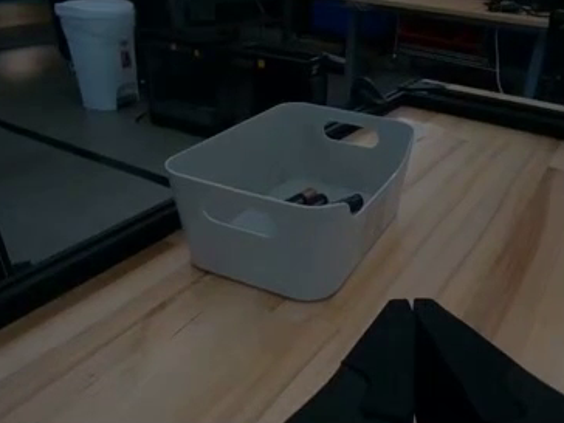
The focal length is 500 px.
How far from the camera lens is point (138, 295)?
377 mm

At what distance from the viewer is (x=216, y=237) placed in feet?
1.21

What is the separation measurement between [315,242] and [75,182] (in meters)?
2.36

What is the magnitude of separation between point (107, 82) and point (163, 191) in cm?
128.8

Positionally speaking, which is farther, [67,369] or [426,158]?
[426,158]

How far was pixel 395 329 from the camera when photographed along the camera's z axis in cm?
8.5

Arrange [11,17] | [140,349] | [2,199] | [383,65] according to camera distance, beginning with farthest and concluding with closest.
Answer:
[11,17] > [383,65] > [2,199] > [140,349]

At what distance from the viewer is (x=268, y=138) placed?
0.48 metres

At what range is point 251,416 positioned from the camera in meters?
0.28

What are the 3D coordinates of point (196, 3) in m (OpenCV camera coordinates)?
(-0.544, -1.359, 3.483)

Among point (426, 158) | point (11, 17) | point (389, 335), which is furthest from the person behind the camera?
point (11, 17)

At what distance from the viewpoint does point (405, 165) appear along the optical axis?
1.380ft

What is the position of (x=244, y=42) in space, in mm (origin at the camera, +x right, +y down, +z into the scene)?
(-196, -930, 2884)

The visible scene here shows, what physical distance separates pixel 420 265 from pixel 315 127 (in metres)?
0.18

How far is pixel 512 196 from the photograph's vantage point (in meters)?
0.50

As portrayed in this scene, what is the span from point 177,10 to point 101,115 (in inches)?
32.38

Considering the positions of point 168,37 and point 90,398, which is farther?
point 168,37

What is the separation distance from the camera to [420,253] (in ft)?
1.36

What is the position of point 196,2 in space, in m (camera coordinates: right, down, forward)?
(-0.543, -1.366, 3.475)

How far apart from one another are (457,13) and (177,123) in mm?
1699

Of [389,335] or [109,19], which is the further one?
[109,19]

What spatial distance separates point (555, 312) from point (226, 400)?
23.9cm

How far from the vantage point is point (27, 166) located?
2.65 m
